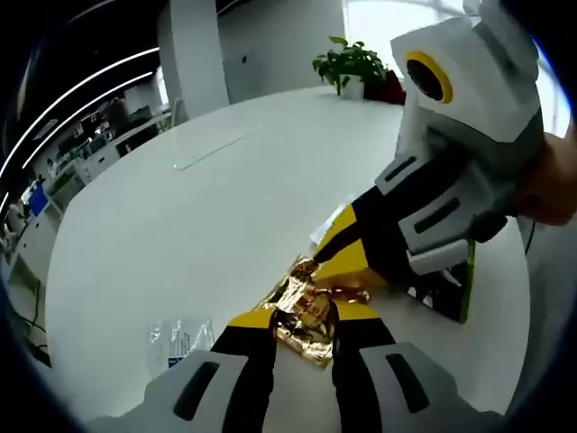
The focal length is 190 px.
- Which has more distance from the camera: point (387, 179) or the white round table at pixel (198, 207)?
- the white round table at pixel (198, 207)
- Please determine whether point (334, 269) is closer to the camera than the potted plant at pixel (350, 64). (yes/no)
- yes
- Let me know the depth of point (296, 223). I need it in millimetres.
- 186 mm
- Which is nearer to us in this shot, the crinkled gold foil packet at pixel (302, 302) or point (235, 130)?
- the crinkled gold foil packet at pixel (302, 302)
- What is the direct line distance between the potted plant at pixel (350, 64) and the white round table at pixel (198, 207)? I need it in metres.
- 0.884 m
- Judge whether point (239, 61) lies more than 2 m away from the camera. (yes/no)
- yes
